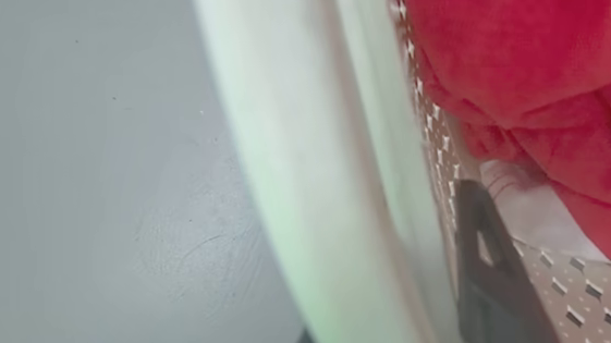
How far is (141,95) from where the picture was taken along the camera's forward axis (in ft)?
1.31

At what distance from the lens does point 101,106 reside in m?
0.41

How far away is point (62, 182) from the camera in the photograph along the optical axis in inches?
16.88

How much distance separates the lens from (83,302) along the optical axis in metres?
0.45

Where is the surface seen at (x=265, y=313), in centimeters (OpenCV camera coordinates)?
(-2.8, 10.5, 41.8)

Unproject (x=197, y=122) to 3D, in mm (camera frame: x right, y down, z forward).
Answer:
(-71, -34, 396)

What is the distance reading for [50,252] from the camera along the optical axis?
1.451ft

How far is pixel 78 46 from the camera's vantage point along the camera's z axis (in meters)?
0.41

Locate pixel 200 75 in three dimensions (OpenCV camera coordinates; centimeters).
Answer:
(-6.7, -6.5, 38.6)

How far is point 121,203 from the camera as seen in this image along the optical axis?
42.1 centimetres

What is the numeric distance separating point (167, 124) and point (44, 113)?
0.09 metres

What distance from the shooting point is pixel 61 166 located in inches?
16.78

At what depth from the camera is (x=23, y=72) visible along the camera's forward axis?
420mm
